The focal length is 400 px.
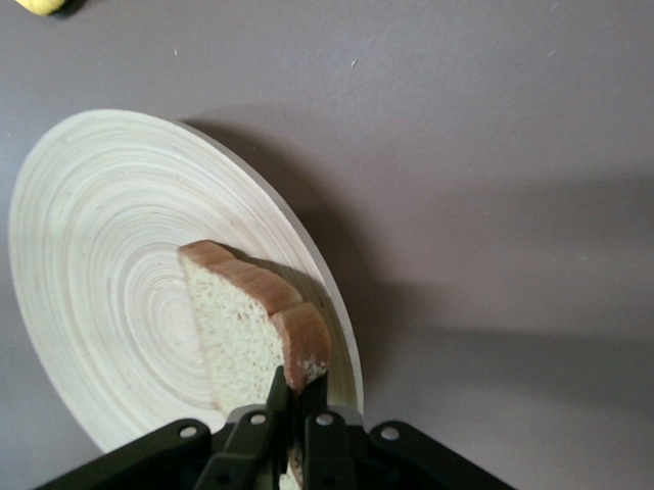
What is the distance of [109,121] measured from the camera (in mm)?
217

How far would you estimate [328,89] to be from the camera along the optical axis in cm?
20.1

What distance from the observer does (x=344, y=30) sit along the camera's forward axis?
0.190 metres

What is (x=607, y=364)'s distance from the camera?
0.592ft

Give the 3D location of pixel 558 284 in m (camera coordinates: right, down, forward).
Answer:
(0.105, 0.017, 0.180)

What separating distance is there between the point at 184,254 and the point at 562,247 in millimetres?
187

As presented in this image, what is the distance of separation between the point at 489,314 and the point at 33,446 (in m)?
0.578

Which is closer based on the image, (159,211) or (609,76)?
(609,76)

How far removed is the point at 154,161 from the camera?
22.4cm

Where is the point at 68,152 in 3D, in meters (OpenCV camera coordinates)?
(-0.162, -0.059, 0.243)

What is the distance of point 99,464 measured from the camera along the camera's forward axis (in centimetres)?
9.6

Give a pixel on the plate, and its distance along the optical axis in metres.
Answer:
(93, 256), 0.292 metres

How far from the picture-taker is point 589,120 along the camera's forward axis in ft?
0.521

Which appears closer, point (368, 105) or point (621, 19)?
point (621, 19)

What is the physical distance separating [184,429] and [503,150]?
0.164 m

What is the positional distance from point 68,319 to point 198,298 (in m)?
0.183

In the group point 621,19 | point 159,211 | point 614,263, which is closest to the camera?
point 621,19

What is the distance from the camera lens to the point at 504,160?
0.176 metres
